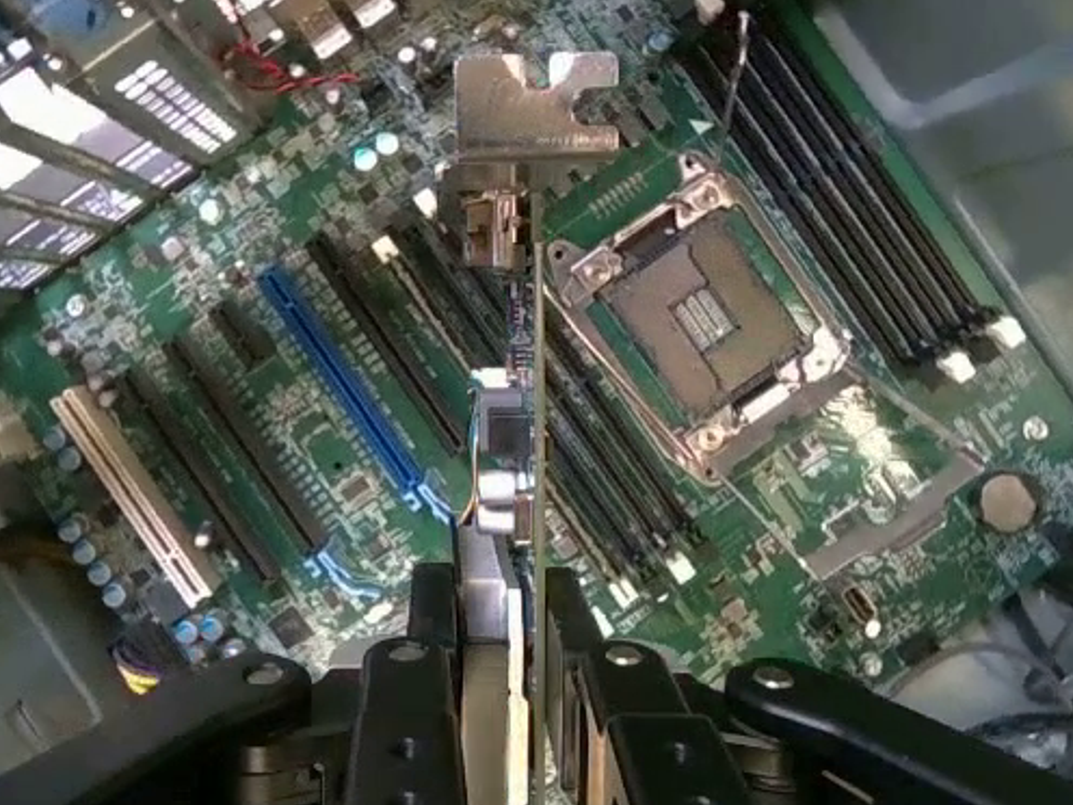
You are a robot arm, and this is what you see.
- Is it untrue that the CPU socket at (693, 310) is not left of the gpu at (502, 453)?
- No.
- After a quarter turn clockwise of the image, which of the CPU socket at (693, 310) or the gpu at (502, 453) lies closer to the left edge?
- The gpu.
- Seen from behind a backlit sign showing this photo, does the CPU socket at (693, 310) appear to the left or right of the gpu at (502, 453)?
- Left.
